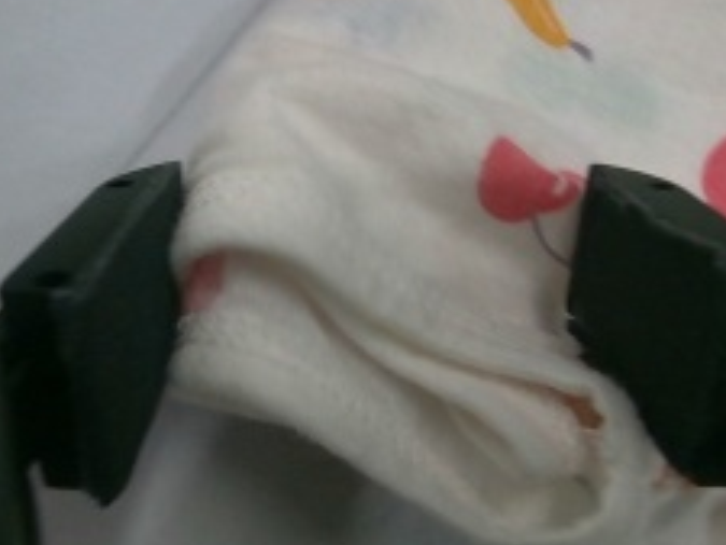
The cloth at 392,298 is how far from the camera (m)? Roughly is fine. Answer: 0.08
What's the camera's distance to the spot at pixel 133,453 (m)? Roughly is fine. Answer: 0.07
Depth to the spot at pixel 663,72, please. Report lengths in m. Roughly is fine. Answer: 0.13
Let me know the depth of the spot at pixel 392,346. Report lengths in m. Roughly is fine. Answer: 0.08
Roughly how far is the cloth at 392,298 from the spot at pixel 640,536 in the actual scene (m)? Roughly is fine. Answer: 0.04
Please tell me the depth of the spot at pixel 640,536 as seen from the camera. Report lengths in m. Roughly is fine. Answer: 0.09
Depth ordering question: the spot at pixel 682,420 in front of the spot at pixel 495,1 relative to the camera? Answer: Yes.
